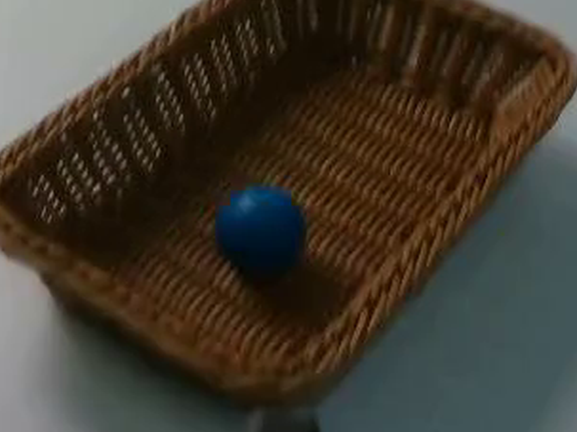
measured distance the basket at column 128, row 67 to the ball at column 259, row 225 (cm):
11
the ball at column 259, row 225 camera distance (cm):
54
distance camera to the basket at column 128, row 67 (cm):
58
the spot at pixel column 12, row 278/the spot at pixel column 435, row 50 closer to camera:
spot at pixel column 12, row 278
